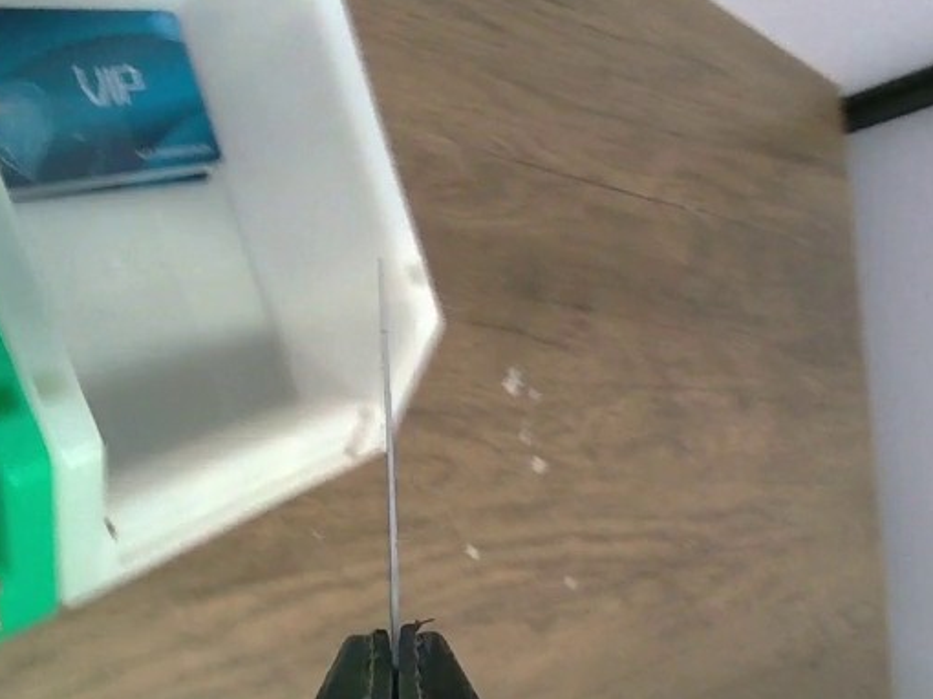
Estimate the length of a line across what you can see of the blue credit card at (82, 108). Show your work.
True span ≈ 5.7 cm
Edges: (69, 9), (93, 189)
Apparent span = √((93 - 69)² + (189 - 9)²) = 182 px
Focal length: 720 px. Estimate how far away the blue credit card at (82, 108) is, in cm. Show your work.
Depth = focal length · true span / apparent span = 720 · 5.7 / 182 = 22.5 cm
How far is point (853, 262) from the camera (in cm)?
67.2
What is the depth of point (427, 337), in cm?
22.6
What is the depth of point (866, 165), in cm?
71.4
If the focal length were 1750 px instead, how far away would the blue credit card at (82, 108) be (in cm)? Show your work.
Depth = focal length · true span / apparent span = 1750 · 5.7 / 182 = 54.8 cm
